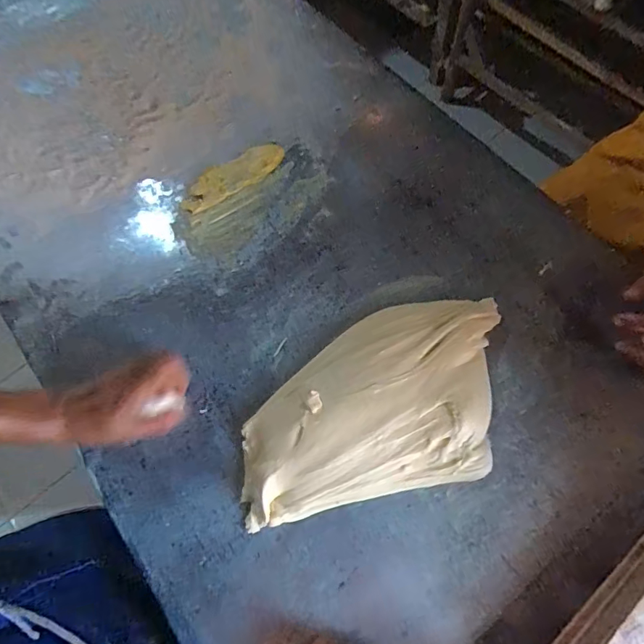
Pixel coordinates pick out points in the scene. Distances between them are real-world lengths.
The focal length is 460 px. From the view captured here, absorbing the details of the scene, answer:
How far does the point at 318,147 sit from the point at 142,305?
1.034 feet

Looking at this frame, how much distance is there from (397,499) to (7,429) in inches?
14.69

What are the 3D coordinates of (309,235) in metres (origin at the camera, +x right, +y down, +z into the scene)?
(-0.016, -0.108, 0.569)

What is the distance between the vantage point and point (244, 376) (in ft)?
1.662

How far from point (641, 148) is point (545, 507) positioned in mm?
503

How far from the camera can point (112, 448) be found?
47.0 centimetres

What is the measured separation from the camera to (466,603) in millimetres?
411

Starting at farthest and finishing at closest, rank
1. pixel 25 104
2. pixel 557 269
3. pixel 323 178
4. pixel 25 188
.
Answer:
pixel 25 104, pixel 25 188, pixel 323 178, pixel 557 269

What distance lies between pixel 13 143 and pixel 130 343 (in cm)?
43.2

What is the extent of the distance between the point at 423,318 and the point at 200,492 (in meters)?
0.296

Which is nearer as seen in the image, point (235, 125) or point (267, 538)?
point (267, 538)

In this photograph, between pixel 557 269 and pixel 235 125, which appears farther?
pixel 235 125

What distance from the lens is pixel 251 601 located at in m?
0.423

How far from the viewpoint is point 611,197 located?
66.3 centimetres

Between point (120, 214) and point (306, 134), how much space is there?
27.2 cm

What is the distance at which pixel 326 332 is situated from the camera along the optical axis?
0.525m

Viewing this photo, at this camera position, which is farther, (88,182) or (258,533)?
(88,182)

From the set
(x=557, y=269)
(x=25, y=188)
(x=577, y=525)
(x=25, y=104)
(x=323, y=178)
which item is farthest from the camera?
(x=25, y=104)

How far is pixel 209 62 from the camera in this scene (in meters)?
0.723

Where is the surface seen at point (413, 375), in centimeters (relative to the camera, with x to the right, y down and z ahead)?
(9.4, 5.5, 47.1)

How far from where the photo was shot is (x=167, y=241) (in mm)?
581

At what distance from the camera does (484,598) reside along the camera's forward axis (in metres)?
0.412

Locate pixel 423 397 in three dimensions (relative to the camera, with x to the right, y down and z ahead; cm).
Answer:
(10.3, 7.6, 46.1)
